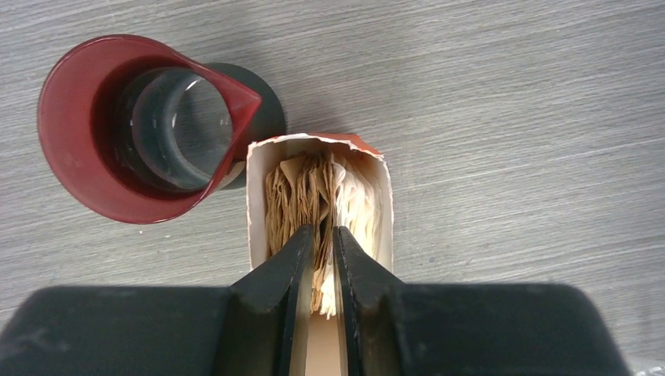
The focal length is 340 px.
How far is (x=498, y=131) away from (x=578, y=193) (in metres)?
0.09

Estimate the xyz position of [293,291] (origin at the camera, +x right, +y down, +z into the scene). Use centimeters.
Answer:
(-0.8, 2.4, 8.1)

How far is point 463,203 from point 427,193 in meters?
0.03

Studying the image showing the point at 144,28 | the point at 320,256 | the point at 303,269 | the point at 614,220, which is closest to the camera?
the point at 303,269

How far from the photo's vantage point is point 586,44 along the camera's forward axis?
0.25 m

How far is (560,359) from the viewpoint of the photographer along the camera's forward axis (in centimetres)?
3.0

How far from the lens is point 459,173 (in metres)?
0.27

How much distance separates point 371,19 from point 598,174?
0.709ft

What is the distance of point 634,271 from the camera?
0.931 ft

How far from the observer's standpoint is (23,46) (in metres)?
0.24

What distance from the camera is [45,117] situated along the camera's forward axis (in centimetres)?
12.7

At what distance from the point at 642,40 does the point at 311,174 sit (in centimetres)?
27.6

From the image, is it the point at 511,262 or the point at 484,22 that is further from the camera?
the point at 511,262

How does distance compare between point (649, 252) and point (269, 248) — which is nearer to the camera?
point (269, 248)

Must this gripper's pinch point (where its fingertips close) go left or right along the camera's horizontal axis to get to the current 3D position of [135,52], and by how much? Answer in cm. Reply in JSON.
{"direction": "left", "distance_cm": 7.5}

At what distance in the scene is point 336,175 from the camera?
0.15 m

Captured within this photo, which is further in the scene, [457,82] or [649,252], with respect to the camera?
[649,252]

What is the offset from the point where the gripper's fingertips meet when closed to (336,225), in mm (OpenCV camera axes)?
(6, -3, 5)

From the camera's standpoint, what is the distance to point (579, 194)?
10.63 inches

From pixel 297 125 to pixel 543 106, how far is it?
188 millimetres

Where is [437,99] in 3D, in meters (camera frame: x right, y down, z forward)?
(0.082, -0.070, 0.254)

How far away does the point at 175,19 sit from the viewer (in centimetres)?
24.1

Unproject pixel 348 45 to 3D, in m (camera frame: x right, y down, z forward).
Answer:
(0.015, -0.107, 0.246)

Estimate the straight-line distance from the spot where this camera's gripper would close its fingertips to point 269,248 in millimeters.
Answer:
29

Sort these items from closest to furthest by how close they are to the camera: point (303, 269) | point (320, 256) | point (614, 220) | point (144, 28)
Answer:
point (303, 269), point (320, 256), point (144, 28), point (614, 220)

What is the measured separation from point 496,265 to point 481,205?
0.06 m

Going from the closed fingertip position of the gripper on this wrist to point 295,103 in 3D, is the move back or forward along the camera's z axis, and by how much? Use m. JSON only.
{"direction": "forward", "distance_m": 0.104}
